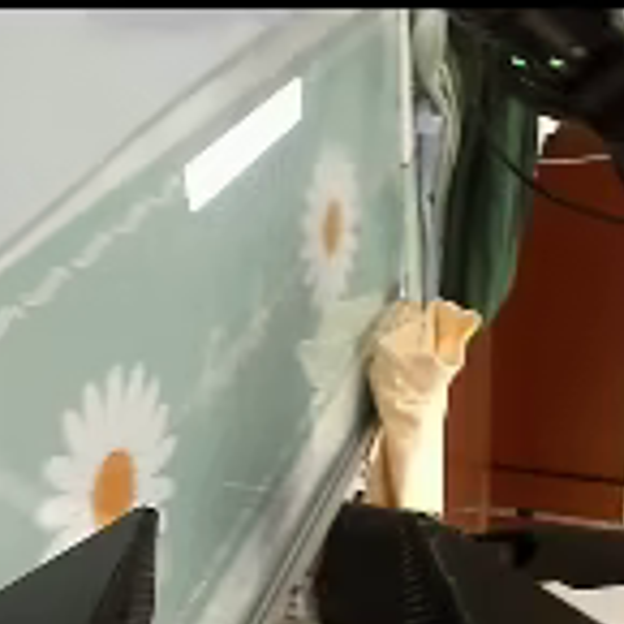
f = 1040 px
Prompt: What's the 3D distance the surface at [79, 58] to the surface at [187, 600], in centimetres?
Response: roughly 29.8 cm

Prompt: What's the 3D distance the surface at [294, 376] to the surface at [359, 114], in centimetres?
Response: roughly 20.4 cm

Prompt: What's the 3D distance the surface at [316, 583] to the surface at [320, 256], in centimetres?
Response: roughly 24.0 cm

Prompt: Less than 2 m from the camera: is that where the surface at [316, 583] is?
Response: yes

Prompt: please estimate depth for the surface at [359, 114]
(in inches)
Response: roughly 29.9 in

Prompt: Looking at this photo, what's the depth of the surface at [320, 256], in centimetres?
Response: roughly 71.5 cm

